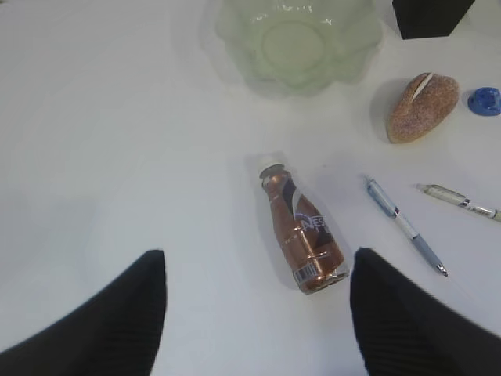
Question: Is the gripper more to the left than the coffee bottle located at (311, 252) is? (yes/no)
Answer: Yes.

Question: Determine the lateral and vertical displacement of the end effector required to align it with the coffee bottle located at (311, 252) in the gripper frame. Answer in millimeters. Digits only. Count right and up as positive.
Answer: (59, -146)

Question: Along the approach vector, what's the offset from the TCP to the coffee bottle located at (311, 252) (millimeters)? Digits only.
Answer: 243

